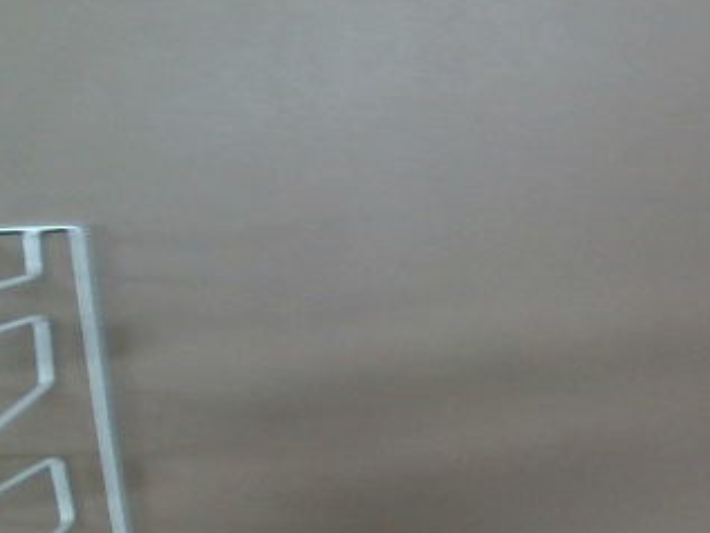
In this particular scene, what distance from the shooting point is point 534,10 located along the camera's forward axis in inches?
20.42

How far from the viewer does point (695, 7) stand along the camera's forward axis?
51.2 cm

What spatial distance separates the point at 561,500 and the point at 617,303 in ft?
0.442

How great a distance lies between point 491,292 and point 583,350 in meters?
0.070

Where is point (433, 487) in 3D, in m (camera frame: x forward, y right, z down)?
(0.552, 0.051, 0.142)

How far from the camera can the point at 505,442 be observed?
0.546m

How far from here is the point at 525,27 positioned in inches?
20.47

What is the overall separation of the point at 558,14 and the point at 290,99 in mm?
168

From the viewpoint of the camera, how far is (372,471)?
0.553 meters

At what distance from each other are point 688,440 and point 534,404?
10.7cm

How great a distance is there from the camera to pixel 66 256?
0.551 m

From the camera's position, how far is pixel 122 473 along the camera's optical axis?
56.3cm

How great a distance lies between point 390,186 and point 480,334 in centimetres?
10.7

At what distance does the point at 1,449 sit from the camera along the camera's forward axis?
0.565m

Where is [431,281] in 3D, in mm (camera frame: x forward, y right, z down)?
(539, 48, 9)

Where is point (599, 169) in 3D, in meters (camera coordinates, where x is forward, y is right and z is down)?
(0.525, 0.151, -0.060)

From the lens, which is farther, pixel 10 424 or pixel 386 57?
pixel 10 424

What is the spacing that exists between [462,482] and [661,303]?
0.566 feet

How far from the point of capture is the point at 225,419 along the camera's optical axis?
555mm
